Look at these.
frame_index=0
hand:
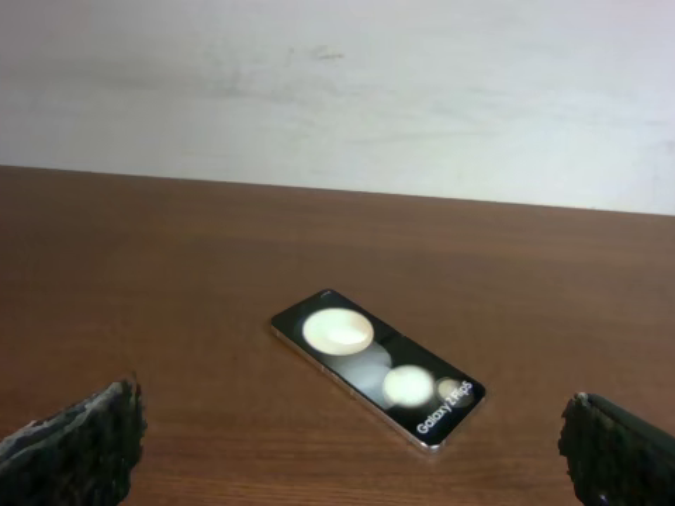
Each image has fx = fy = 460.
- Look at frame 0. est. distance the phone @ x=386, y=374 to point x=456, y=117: 36.8cm.
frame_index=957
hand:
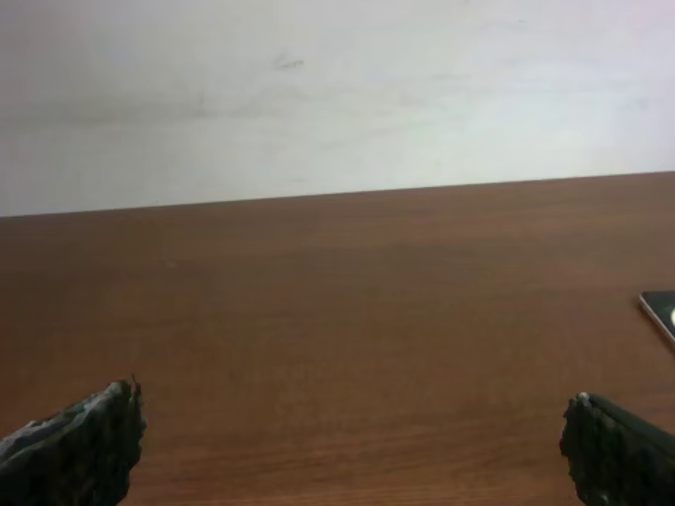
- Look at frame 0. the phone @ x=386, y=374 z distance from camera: 32.7cm.
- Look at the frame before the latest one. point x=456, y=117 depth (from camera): 56.4cm.
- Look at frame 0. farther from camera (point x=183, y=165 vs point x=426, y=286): Point x=183, y=165.
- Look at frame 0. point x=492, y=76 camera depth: 53.6cm.
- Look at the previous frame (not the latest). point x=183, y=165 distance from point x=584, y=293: 51.0cm.
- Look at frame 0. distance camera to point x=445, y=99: 55.3cm.
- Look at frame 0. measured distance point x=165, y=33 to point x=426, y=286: 41.6cm.
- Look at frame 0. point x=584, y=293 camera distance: 43.8cm.
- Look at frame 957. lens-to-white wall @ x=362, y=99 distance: 56.2cm.
